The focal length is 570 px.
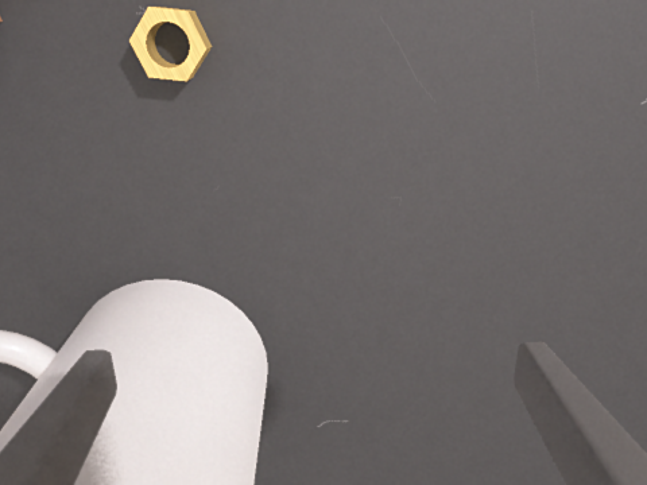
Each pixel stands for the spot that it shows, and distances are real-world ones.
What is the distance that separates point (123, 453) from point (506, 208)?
140 mm

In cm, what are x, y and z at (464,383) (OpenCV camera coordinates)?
(5.4, 5.4, 22.2)

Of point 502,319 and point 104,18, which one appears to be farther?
point 502,319

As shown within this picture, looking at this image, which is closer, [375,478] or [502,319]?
[502,319]

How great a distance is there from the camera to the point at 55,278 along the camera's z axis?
0.664 feet

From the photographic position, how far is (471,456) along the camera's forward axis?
9.30 inches

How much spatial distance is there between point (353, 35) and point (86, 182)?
9.9 centimetres

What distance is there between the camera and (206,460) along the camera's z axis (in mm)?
140

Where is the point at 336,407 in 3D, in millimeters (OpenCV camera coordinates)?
(5, 65, 226)

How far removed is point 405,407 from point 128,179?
0.444ft

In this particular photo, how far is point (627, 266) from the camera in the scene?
0.669 ft

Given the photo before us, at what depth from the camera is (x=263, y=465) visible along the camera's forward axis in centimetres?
23.7

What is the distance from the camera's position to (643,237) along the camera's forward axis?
20.0cm

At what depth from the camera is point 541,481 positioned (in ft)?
0.794

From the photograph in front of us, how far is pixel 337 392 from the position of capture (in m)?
0.223

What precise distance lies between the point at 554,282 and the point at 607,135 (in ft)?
0.175
